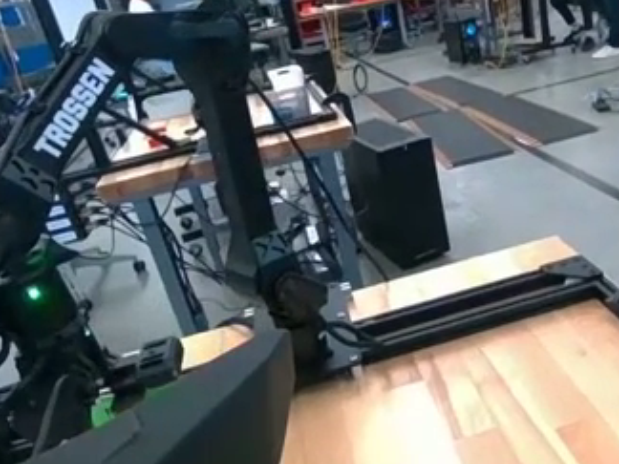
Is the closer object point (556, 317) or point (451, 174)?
point (556, 317)

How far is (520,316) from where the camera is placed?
725mm

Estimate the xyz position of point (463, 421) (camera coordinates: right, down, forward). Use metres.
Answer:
(0.154, 0.189, 0.594)

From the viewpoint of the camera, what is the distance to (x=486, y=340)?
70.4 centimetres

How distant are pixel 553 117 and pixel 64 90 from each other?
14.334ft

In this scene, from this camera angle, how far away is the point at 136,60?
570 millimetres

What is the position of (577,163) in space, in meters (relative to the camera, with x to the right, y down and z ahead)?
(1.569, -0.406, 3.438)

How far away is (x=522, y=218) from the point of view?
2.943 metres

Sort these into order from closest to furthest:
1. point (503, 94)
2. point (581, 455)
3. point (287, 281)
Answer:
point (581, 455), point (287, 281), point (503, 94)

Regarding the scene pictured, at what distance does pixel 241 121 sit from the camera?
631 millimetres

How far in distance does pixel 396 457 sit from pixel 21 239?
376 millimetres

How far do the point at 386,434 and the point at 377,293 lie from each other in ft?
0.922

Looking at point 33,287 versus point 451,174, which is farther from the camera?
point 451,174

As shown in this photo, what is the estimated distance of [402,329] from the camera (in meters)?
0.750

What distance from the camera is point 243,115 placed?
63.1 centimetres

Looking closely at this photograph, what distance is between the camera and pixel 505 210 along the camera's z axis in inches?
120.69

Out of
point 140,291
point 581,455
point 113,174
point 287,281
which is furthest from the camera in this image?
point 140,291

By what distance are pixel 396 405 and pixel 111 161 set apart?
1.641 m

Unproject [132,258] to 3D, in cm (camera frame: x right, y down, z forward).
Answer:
(-89.7, 14.3, 337.1)

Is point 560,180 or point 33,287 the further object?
point 560,180

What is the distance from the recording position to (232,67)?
61.1 cm

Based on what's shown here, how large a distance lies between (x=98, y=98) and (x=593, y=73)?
5.435 m

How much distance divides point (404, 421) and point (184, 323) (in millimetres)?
1621
